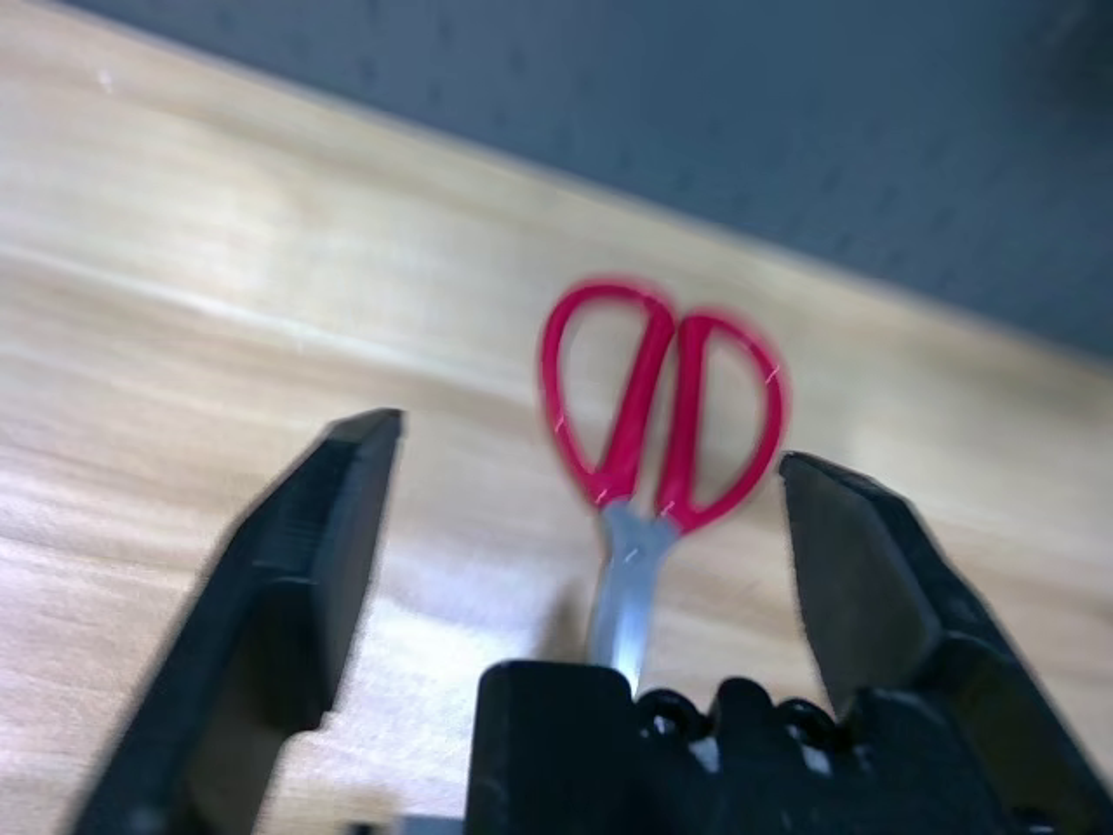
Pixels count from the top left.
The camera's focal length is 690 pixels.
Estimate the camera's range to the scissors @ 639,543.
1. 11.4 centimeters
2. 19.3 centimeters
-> 2
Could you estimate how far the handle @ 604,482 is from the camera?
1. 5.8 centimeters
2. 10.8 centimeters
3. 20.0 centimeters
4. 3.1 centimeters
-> 3
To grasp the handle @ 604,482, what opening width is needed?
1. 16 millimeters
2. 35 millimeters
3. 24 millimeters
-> 2
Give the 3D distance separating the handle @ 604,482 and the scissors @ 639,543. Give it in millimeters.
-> 20 millimeters
